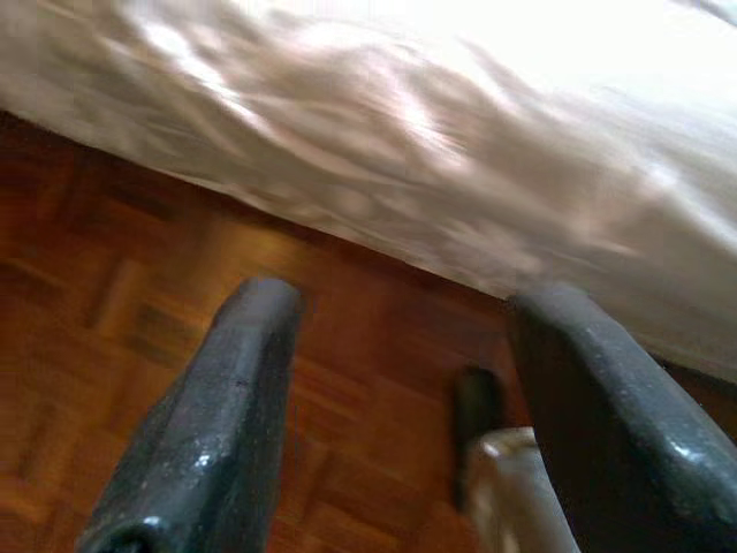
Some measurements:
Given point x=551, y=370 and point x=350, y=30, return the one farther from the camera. point x=350, y=30
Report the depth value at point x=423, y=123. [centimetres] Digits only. 27.4
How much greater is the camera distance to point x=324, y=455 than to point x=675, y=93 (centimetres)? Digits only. 46.2
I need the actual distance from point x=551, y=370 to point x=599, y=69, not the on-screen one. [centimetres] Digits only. 22.9
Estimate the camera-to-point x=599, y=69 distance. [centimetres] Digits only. 24.9
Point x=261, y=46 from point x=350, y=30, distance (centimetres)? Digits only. 5.5
